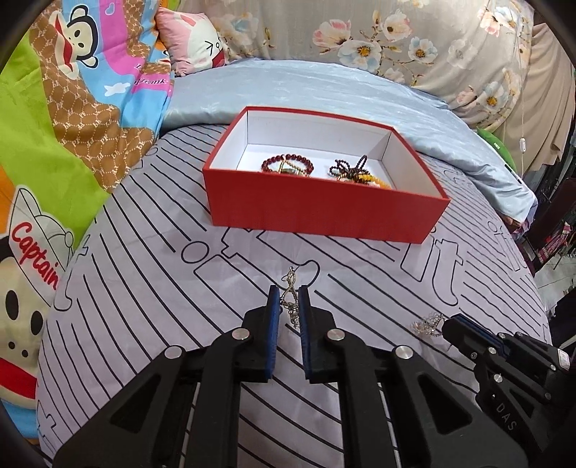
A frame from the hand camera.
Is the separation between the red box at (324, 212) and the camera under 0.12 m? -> No
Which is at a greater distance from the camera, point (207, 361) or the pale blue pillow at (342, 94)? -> The pale blue pillow at (342, 94)
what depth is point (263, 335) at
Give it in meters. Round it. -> Approx. 0.08 m
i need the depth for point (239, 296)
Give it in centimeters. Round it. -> Approx. 16 cm
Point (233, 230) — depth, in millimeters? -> Approx. 207 mm
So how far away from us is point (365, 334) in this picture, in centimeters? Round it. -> Approx. 15 cm
